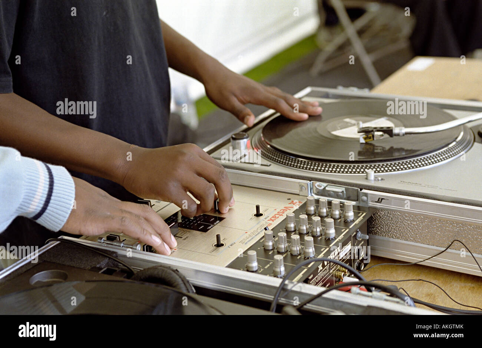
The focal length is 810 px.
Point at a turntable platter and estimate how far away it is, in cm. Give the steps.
Location: (345, 145)
Edge pixels: (253, 141), (471, 138)
Size in the image = √((471 − 253)² + (141 − 138)²) = 218 px
True size ≈ 35.2 cm
Distance from the camera = focal length × true size ÷ size in the image = 810 × 35.2 ÷ 218 = 130.8 cm
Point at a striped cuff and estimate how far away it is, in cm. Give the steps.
Location: (46, 193)
Edge pixels: (36, 160), (56, 230)
Size in the image = √((56 − 36)² + (230 − 160)²) = 73 px
True size ≈ 8.6 cm
Distance from the camera = focal length × true size ÷ size in the image = 810 × 8.6 ÷ 73 = 95.4 cm
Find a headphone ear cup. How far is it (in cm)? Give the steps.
Location: (164, 278)
Edge pixels: (137, 272), (194, 288)
Size in the image = √((194 − 137)² + (288 − 272)²) = 59 px
True size ≈ 6.9 cm
Distance from the camera = focal length × true size ÷ size in the image = 810 × 6.9 ÷ 59 = 94.7 cm
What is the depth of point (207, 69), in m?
1.555
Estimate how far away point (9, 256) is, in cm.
133.6
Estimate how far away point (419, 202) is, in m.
1.104
